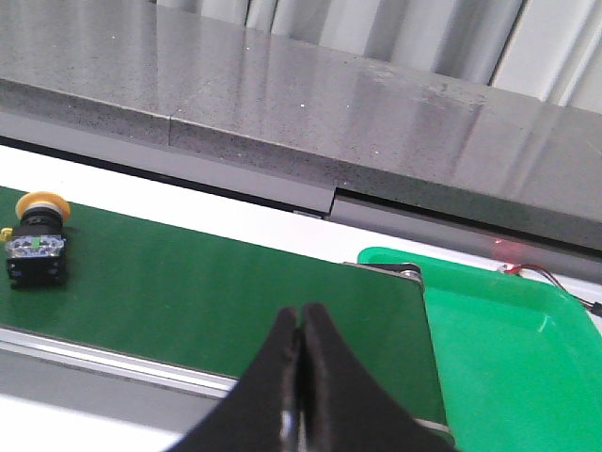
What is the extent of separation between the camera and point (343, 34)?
3.519ft

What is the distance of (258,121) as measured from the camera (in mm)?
625

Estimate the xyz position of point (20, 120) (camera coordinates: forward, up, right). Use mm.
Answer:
(599, 122, -356)

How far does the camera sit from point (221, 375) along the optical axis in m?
0.307

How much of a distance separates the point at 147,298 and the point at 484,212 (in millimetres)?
427

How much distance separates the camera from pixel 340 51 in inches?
42.51

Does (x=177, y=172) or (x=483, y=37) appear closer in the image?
(x=177, y=172)

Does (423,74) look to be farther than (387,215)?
Yes

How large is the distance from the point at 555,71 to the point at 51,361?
114.2 centimetres

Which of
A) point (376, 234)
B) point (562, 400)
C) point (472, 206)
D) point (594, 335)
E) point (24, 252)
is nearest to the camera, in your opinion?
point (24, 252)

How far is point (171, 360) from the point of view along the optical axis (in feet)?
1.012

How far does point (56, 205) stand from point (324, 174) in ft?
1.027

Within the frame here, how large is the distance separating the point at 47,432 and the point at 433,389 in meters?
0.270

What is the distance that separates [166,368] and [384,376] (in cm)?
15.2

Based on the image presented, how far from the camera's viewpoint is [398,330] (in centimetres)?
37.5

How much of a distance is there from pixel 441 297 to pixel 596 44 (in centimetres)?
84.0

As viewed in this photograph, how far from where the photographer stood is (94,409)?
0.334 meters

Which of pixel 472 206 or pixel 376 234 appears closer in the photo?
pixel 472 206

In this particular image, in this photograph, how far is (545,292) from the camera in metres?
0.538

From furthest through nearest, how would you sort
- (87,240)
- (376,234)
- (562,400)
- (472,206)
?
(376,234)
(472,206)
(562,400)
(87,240)

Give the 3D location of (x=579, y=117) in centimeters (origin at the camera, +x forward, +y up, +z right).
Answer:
(103.4, 21.6, 62.4)

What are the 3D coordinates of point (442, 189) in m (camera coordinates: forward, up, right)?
(0.577, 0.032, 0.180)

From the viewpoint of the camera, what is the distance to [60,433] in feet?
1.056
